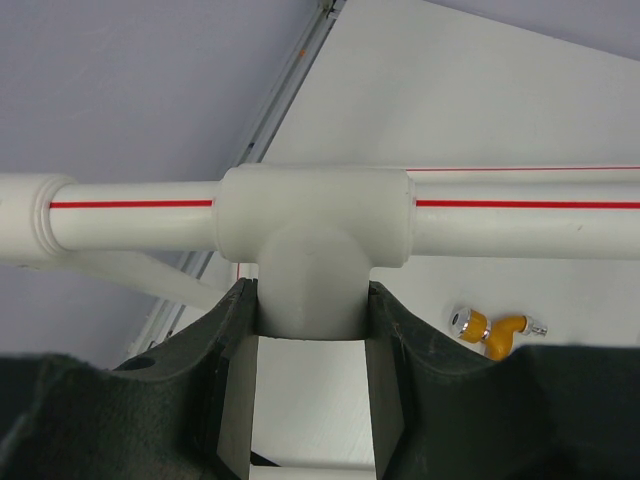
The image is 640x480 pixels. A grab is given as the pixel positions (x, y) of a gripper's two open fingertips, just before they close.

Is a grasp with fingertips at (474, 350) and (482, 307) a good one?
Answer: Yes

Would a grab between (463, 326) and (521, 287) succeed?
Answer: No

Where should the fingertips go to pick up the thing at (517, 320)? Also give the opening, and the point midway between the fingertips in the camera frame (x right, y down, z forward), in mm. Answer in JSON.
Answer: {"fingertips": [[499, 360], [500, 307]], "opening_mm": 63, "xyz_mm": [215, 110, 469]}

